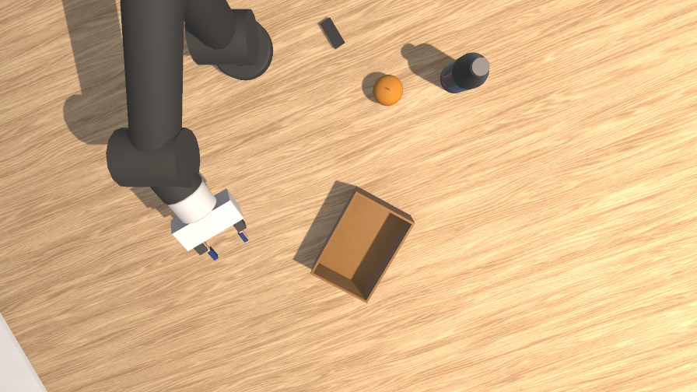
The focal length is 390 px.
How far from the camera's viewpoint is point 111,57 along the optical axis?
0.85m

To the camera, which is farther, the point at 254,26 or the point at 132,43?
the point at 254,26

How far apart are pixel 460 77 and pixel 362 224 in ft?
1.25

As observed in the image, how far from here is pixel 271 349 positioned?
97.4cm

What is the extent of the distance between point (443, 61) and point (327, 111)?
10.64 inches

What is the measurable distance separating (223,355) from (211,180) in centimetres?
44.0

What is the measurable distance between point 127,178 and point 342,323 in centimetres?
58.8

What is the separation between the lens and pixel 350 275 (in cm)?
93.0

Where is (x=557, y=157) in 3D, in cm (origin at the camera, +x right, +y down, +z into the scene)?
(46.3, -8.5, 87.0)

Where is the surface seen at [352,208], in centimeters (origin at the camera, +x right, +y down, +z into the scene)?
(0.8, 2.9, 89.9)

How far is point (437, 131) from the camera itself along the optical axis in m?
0.86

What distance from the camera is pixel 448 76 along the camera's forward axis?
30.24 inches

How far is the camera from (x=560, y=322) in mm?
943

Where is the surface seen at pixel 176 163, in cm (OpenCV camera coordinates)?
(-25.8, -4.8, 58.9)

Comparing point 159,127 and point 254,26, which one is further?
point 254,26

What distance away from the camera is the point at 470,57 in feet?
2.29

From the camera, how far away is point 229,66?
816 millimetres

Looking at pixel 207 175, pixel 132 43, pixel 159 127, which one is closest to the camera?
pixel 132 43

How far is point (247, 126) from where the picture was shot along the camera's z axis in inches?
34.37

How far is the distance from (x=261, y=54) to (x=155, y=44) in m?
0.33

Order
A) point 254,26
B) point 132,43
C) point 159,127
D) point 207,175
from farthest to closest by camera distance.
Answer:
point 207,175
point 254,26
point 159,127
point 132,43

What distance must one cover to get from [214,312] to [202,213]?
0.39 meters
